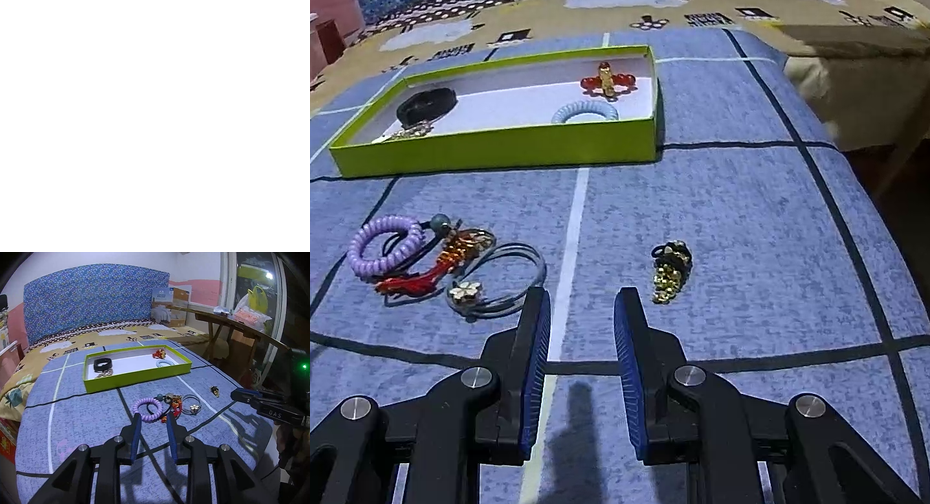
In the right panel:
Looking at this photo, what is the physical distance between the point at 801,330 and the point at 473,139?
9.24 inches

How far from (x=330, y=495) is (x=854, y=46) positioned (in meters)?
0.79

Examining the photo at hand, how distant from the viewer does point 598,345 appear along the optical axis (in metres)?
0.17

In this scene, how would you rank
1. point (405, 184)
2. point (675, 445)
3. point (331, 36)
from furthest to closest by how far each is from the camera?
point (331, 36), point (405, 184), point (675, 445)

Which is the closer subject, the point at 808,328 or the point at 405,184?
the point at 808,328

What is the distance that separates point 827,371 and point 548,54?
0.36 meters

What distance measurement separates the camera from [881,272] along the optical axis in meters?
0.18

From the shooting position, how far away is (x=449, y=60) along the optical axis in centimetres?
47.5

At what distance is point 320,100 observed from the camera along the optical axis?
641mm

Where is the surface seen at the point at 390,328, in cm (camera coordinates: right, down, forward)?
(-11.9, 4.4, 18.4)

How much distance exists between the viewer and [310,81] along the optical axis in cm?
89.7

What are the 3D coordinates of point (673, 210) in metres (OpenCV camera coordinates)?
(0.031, -0.023, 0.229)

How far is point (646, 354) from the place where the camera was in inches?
3.63

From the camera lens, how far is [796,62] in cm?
54.5

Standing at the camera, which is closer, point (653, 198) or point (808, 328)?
point (808, 328)

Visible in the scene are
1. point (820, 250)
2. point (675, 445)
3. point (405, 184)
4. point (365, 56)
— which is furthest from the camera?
point (365, 56)

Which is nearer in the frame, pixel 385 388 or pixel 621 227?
pixel 385 388

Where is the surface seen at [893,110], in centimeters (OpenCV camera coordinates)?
(52.6, -24.0, 58.5)

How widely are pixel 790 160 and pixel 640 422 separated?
22.9 cm

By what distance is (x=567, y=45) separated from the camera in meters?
0.45

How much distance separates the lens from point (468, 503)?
5.2 centimetres

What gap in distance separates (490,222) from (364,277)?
0.09 m

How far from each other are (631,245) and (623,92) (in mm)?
186
